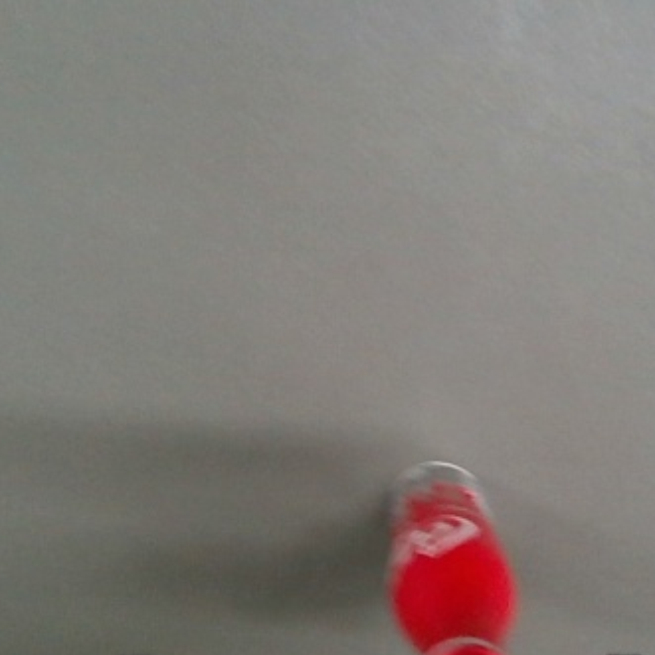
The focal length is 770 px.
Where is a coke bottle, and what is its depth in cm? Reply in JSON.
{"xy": [454, 590], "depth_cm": 28.0}
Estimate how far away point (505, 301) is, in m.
0.39
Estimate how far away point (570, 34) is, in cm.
36.7
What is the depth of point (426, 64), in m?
0.36
